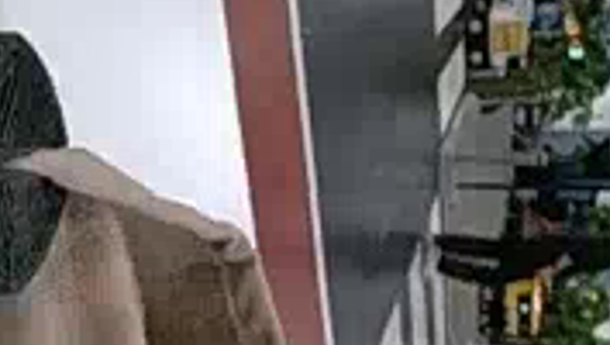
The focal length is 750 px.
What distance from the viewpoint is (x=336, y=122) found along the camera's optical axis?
12.332ft

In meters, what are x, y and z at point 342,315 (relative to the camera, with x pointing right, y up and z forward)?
(0.200, -0.744, 3.901)

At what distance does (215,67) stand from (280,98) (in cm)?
245.2

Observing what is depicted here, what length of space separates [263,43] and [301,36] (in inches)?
17.65

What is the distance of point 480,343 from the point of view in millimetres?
9304

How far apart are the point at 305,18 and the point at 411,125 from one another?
2.520 meters

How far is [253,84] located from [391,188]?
7.829 feet

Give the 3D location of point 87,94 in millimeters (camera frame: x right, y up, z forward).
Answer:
(-121, 43, 419)

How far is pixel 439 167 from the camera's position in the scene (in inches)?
269.37

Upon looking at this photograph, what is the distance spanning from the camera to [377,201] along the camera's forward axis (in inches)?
181.75

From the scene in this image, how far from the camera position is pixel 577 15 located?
33.519 ft

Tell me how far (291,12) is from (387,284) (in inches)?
92.26

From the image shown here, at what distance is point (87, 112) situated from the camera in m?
0.419

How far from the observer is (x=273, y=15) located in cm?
294.7

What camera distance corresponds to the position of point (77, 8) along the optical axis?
40.9cm

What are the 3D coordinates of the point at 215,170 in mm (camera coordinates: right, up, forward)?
(-68, 1, 570)

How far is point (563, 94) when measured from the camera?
9.150 m
